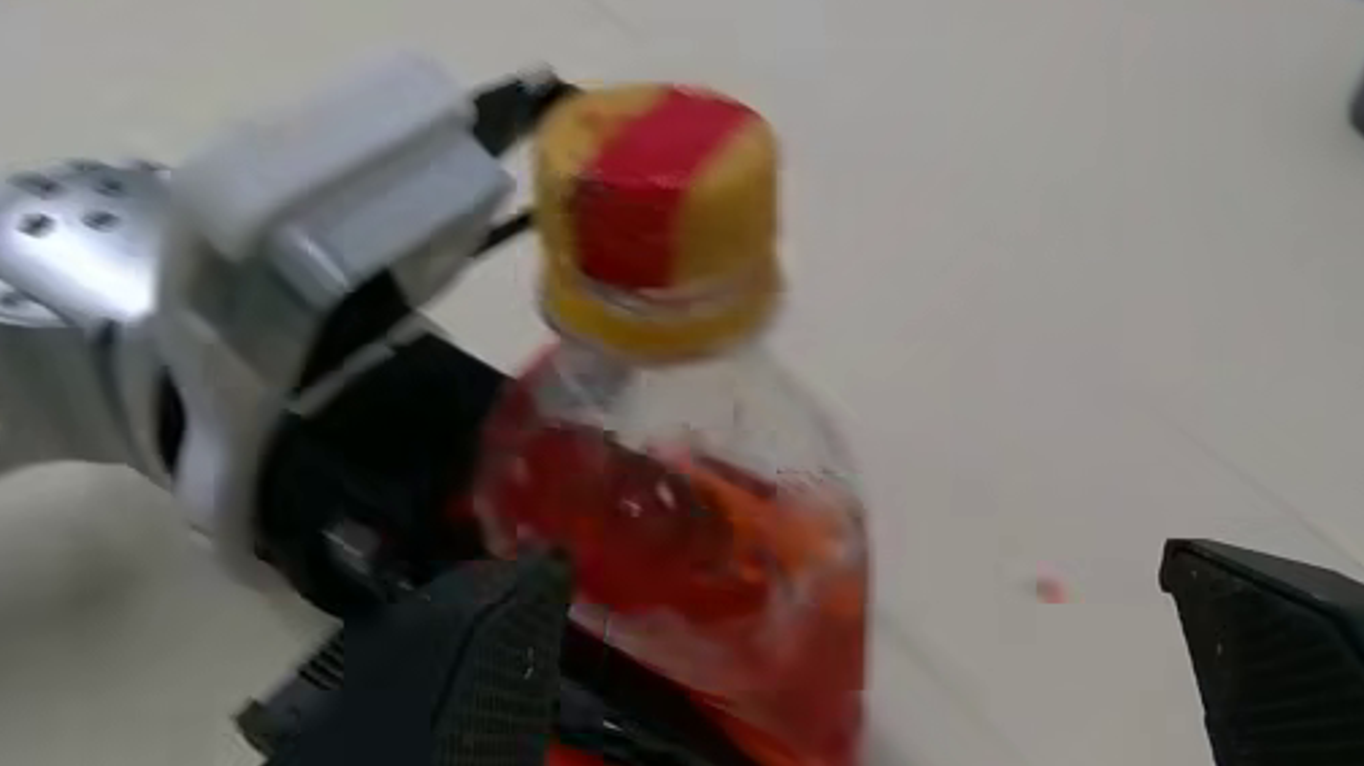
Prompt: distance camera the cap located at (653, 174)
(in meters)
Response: 0.125 m.

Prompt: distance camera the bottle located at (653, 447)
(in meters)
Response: 0.153 m.

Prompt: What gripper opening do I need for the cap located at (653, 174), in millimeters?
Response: 30 mm.

